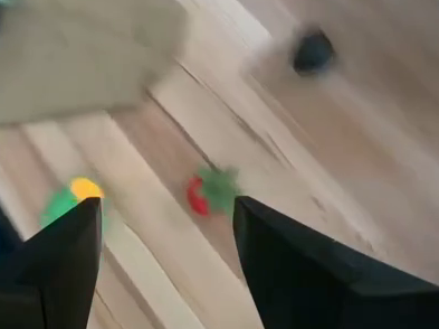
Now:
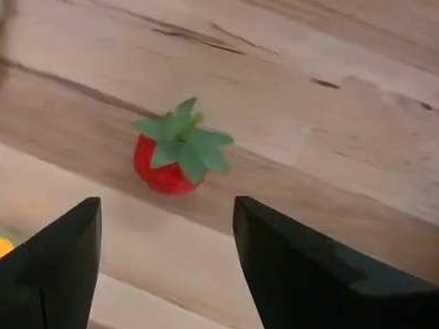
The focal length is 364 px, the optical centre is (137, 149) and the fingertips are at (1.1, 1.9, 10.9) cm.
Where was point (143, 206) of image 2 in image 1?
[182, 213]
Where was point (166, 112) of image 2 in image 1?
[220, 169]
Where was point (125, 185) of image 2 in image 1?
[177, 195]
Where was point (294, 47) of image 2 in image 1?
[305, 169]
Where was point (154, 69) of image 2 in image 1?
[226, 143]
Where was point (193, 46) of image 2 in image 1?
[253, 142]
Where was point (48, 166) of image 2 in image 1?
[143, 162]
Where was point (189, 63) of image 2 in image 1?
[246, 149]
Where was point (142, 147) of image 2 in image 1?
[194, 180]
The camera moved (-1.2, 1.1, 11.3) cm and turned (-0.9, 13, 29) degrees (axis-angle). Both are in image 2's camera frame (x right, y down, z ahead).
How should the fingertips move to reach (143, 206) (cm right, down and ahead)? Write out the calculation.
In image 1: (182, 213)
Lens distortion: small, but the shift is too small to rely on once the turn is undone
Estimated depth ≈ 18.9 cm
Right of the camera = (x − centre x) × depth / focal length = (143 − 137) × 18.9 / 364 = 0.3 cm
Down from the camera = (y − centre y) × depth / focal length = (206 − 149) × 18.9 / 364 = 3.0 cm
Offset = (right, down, depth) − fingertips = (0.3, 3.0, 18.9) − (1.1, 1.9, 10.9) = (-0.8, 1.1, 8.0) cm
Is that point where the fingertips would close? no
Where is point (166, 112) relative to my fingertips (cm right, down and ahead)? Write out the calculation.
In image 1: (220, 169)
Lens distortion: small
Corrected for the turn = (220, 169) rotated by (0.9, -13, -29) degrees = (137, 142)
Shift in y = 142 − 112 = 30 px
Pixels from centre = 142 − 149 = -7 px
Depth = (focal length × move down − pixels from centre × move ahead) / shift = (364 × 1.1 − (-7) × 11.3) / 30 = (400.4 − (-79.1)) / 30 = 479.5 / 30 = 16.0 cm
Right of the camera = (x − centre x) × depth / focal length = (166 − 137) × 16.0 / 364 = 1.3 cm
Down from the camera = (y − centre y) × depth / focal length = (112 − 149) × 16.0 / 364 = -1.6 cm
Offset = (right, down, depth) − fingertips = (1.3, -1.6, 16.0) − (1.1, 1.9, 10.9) = (0.2, -3.5, 5.1) cm
Is that point where the fingertips would close? no
